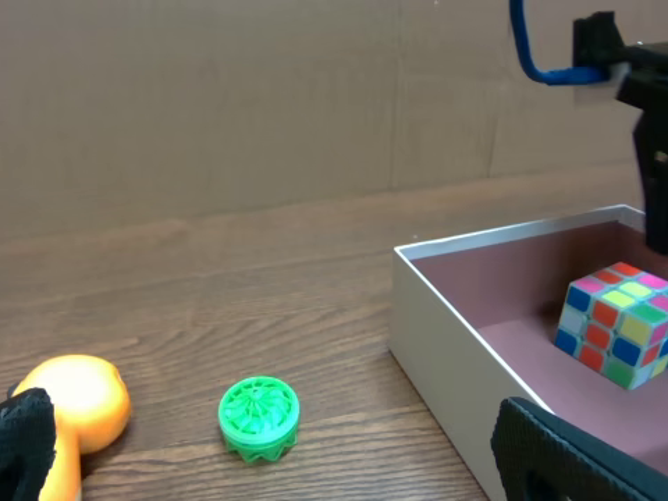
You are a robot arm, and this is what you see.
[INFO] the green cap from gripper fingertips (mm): 200
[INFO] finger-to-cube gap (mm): 291
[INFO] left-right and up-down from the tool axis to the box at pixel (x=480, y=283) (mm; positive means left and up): [-152, -98]
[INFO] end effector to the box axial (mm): 223
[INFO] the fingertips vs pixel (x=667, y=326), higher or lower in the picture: lower
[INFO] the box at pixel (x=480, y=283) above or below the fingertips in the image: above
